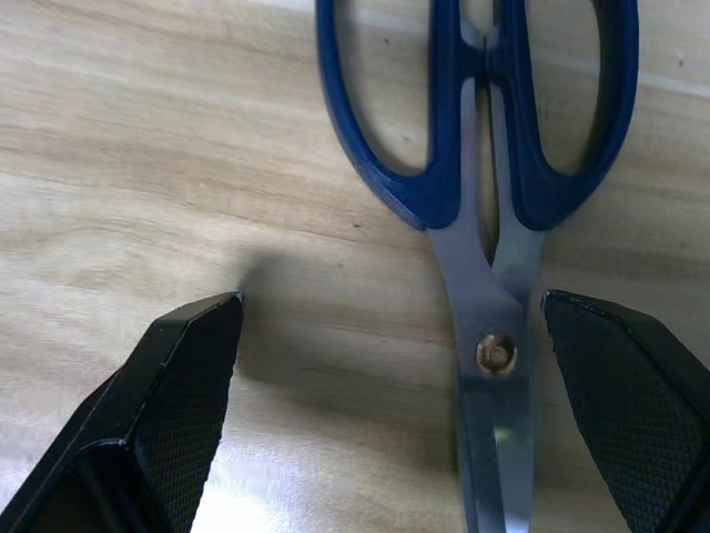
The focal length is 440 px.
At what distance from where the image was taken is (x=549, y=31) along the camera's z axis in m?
0.122

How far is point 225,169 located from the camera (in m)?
0.117

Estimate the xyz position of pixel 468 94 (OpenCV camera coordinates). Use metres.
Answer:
(0.031, -0.045, 0.113)

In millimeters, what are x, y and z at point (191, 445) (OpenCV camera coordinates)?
(-27, 30, 73)

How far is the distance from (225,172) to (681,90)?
0.436 ft

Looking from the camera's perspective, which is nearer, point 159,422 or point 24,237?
point 159,422

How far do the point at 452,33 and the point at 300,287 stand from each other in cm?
7.6

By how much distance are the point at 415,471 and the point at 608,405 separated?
52mm

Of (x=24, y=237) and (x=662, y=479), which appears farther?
(x=24, y=237)

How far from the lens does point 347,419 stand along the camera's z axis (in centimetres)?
11.1

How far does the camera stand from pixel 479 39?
0.115m

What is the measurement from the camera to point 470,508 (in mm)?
102

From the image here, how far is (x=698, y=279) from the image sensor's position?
0.123 m

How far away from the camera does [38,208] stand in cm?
11.3

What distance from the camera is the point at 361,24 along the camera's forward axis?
120mm

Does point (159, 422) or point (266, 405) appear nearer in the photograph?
point (159, 422)

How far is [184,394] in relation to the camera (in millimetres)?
71

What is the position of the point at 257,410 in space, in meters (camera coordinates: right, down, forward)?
(-0.023, 0.036, 0.110)

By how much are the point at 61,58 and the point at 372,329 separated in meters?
0.110

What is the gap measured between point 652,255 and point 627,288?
1.3 centimetres

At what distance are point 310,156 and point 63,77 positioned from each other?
6.9 centimetres
